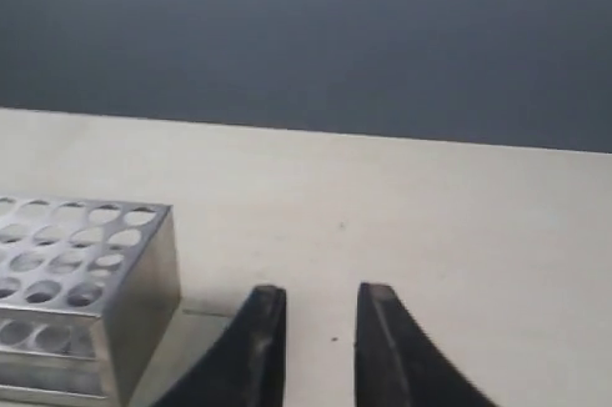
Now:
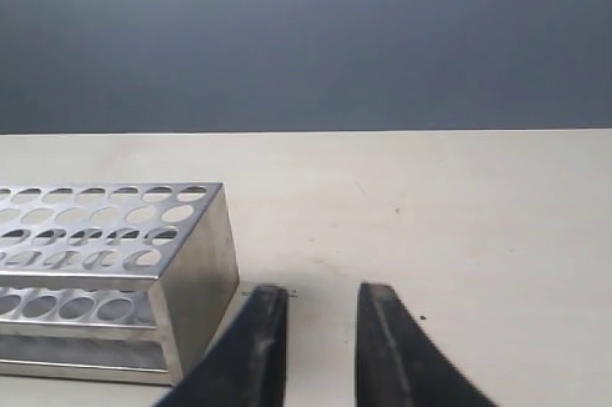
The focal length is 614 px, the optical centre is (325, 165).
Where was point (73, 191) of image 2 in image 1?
[16, 202]
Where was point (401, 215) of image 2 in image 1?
[345, 234]
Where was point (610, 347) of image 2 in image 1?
[527, 388]
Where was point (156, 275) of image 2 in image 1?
[99, 313]
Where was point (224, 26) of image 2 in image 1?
[177, 5]
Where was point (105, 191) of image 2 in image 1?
[50, 205]
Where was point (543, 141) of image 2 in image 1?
[485, 162]
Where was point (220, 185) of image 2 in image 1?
[168, 208]
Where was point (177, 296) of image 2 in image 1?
[120, 329]
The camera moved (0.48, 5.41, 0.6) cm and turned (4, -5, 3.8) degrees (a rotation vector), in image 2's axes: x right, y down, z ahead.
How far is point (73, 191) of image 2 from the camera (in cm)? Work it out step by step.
In image 1: (16, 202)
Lens distortion: small
Without the rotation = (16, 202) rotated by (-4, 5, -3.8) degrees = (83, 261)
Parallax in y = 261 - 191 = 70 px
Pixels from centre = 261 - 165 = 96 px
Depth = (focal length * move down - pixels from centre * move ahead) / parallax = (614 * 5.41 - 96 * 0.6) / 70 = (3321.74 - 57.6) / 70 = 3264.14 / 70 = 46.6 cm
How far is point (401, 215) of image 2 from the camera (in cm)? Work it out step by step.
In image 1: (345, 234)
Lens distortion: small
Without the rotation = (345, 234) rotated by (-4, 5, -3.8) degrees = (405, 275)
Parallax in y = 275 - 215 = 60 px
Pixels from centre = 275 - 165 = 110 px
Depth = (focal length * move down - pixels from centre * move ahead) / parallax = (614 * 5.41 - 110 * 0.6) / 60 = (3321.74 - 66) / 60 = 3255.74 / 60 = 54.3 cm
